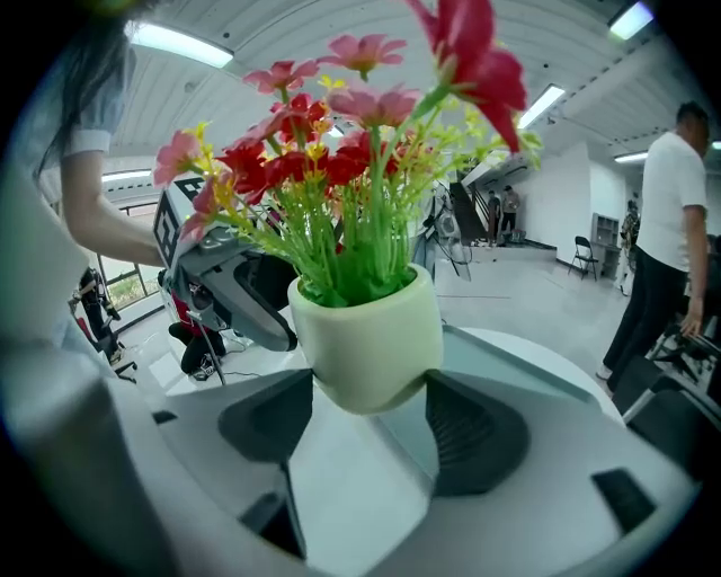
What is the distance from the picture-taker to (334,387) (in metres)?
0.086

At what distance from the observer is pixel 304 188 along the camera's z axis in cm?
6.5

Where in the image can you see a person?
(665,225)

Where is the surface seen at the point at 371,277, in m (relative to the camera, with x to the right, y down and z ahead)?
(0.003, -0.004, 0.086)

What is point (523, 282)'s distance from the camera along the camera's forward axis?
7.055ft

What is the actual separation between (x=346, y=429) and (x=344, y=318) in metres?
0.207

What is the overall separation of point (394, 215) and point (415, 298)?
4.0cm

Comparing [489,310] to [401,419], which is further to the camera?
[489,310]

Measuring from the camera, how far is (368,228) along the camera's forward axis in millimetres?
76

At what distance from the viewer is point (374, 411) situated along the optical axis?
0.083 metres

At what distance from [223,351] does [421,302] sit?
1800mm

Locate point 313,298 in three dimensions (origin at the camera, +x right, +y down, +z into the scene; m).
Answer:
(-0.028, 0.007, 0.089)

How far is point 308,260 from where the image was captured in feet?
0.267

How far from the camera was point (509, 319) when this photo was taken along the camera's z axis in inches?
56.45

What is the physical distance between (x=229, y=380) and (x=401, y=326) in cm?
152.7

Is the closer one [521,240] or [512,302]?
[512,302]

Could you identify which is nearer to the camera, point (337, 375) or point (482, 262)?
point (337, 375)

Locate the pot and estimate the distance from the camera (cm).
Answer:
(372,338), 7.4 cm

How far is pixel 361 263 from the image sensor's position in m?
0.083
